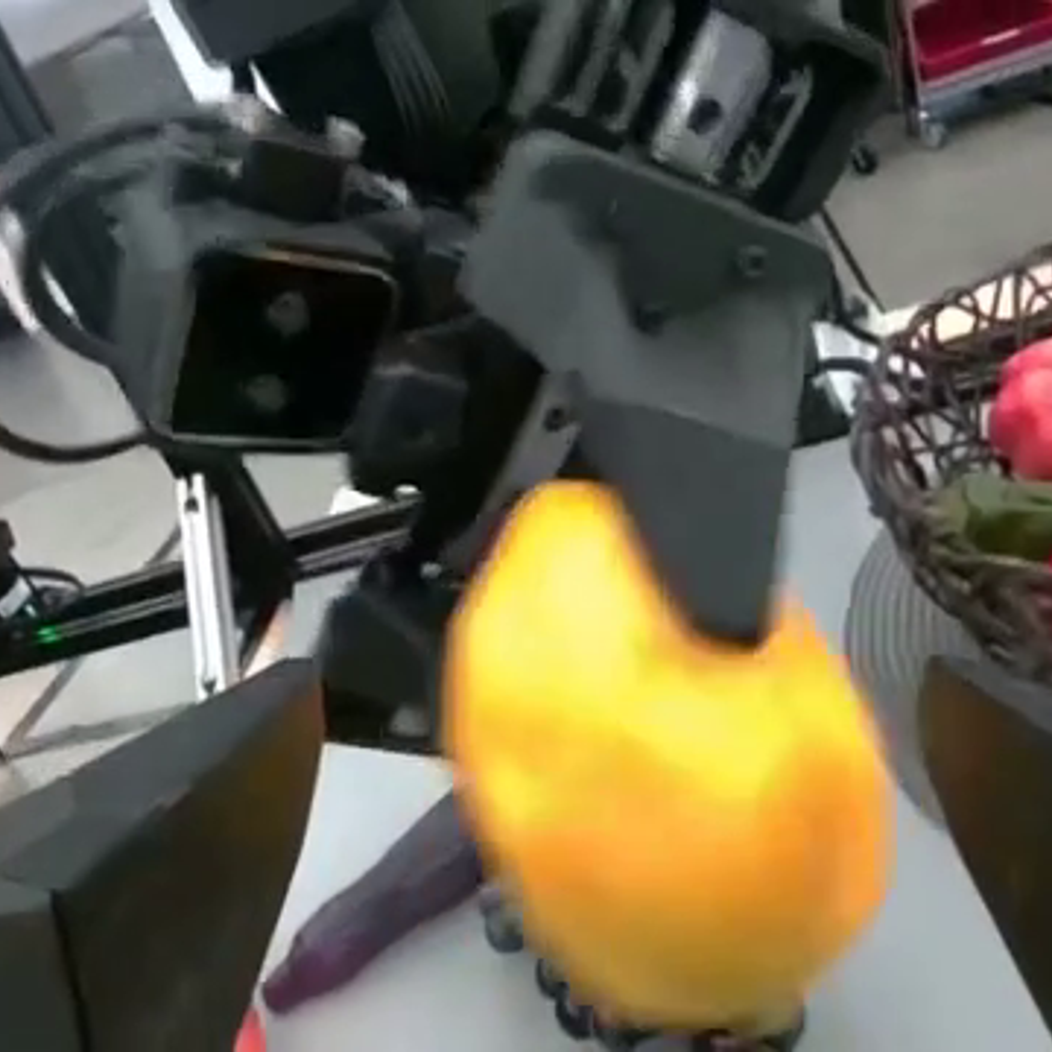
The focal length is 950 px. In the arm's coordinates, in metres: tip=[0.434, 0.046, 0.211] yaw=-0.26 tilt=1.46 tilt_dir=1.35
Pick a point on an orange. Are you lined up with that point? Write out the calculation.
Orange: pixel (670, 764)
Spot straight below the gripper: (640, 742)
Offset right in the image ≈ 0.002 m
Offset up in the image ≈ -0.001 m
Image right, in the arm's axes = (cos(yaw), sin(yaw)) = (cos(-0.26), sin(-0.26)) = (0.966, -0.257)
Image up, in the arm's axes = (-sin(yaw), cos(yaw)) = (0.257, 0.966)
Move = offset right × image right + offset up × image up = 0.002 × (0.966, -0.257) + (-0.001) × (0.257, 0.966) = (0.002, -0.001) m
New position = tip + move = (0.434, 0.046) + (0.002, -0.001) = (0.436, 0.045) m
Distance to move = √(0.002² + (-0.001)²) = 0.002 m
Lined up (within 0.02 m)? 0.002 < 0.02, so yes
